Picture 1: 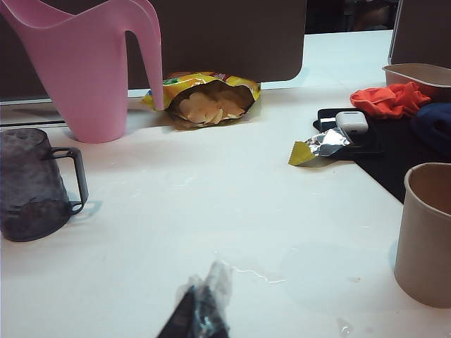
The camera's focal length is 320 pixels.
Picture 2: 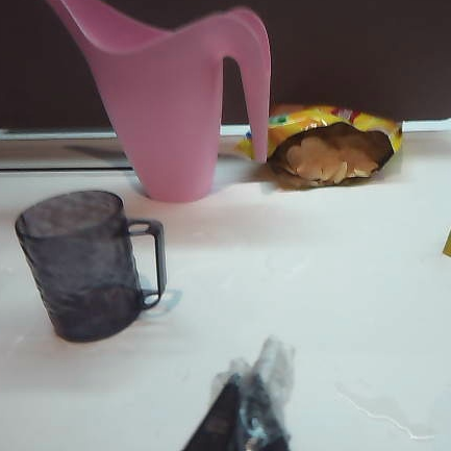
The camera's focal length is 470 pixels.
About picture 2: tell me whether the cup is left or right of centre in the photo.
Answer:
left
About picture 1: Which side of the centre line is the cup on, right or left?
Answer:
right
